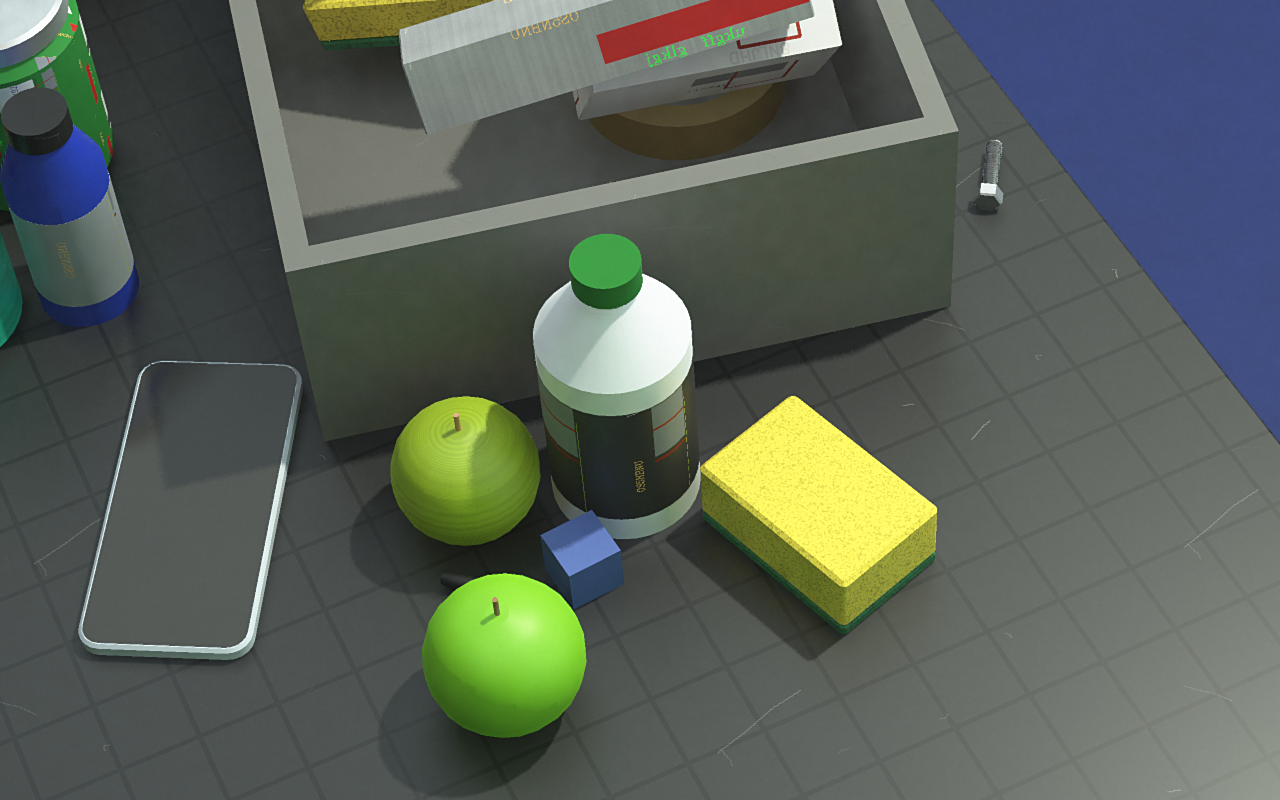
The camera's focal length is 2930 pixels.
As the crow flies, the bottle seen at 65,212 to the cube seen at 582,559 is 1.0 ft.
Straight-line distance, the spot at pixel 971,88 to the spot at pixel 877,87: 0.3 ft.
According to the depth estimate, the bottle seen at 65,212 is 4.4 ft from the camera.
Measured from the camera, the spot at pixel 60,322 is 4.6 ft away.
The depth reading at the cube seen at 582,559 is 4.2 ft.
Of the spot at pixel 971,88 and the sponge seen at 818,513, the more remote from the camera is the spot at pixel 971,88.
